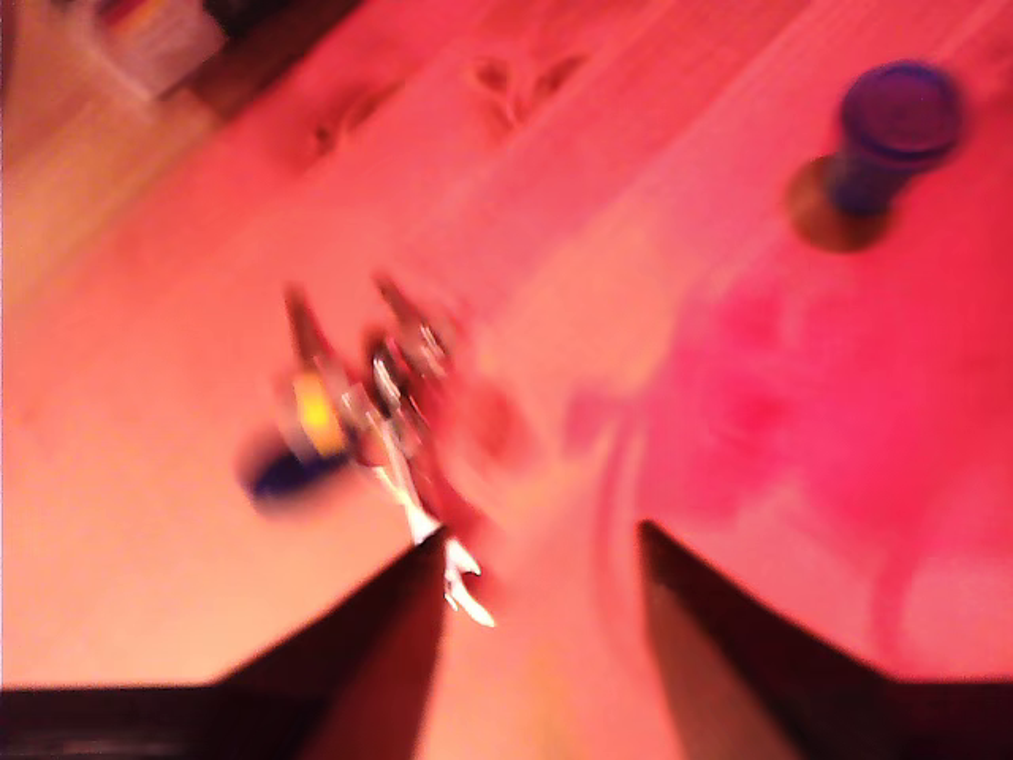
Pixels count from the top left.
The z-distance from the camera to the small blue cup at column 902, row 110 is 0.210 metres.
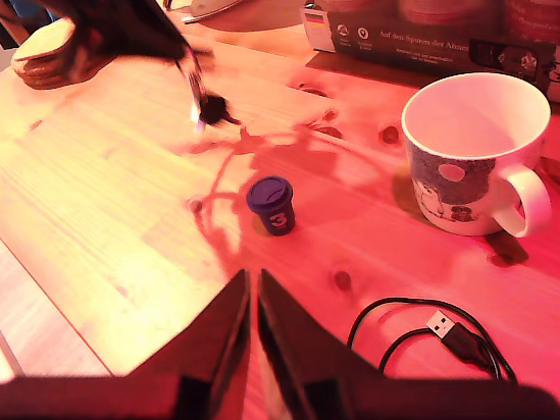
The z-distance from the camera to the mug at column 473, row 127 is 0.333 metres.
